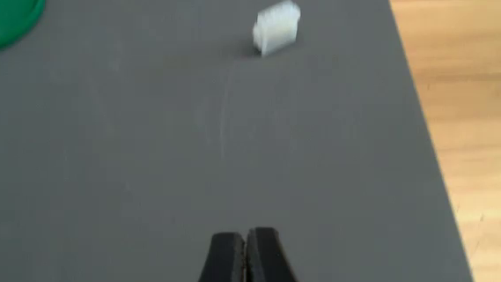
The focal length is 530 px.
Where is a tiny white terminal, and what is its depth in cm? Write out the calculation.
Position in the image: (277, 27)
Endpoints: (253, 38), (300, 15)
Span in the image = √((300 - 253)² + (38 - 15)²) = 52 px
Physical span ≈ 3.1 cm
Depth = focal length · physical span / span in the image = 530 · 3.1 / 52 = 31.6 cm
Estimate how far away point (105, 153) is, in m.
0.29
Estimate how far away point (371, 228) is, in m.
0.27
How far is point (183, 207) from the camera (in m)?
0.28
